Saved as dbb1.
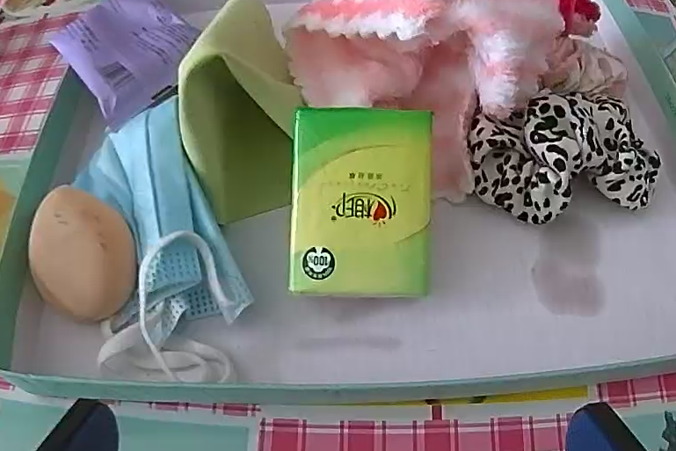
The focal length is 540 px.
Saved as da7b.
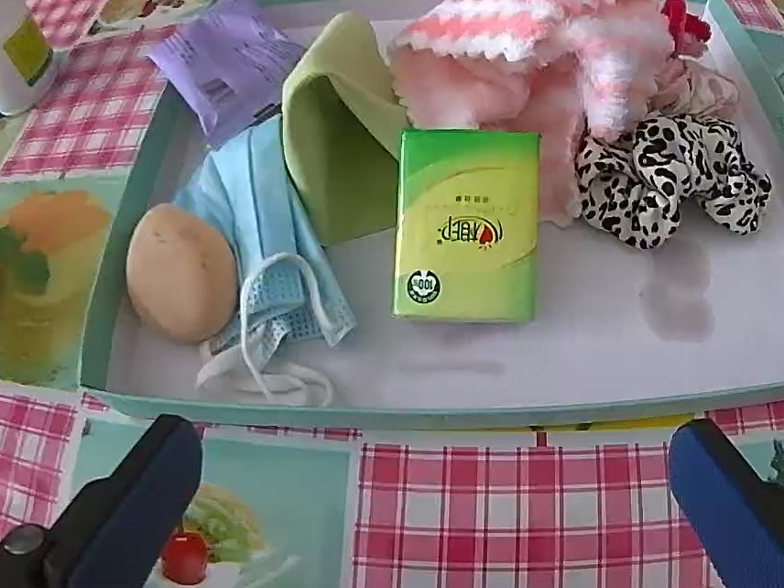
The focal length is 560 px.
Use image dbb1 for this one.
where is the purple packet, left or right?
Left.

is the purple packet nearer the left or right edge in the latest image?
Left.

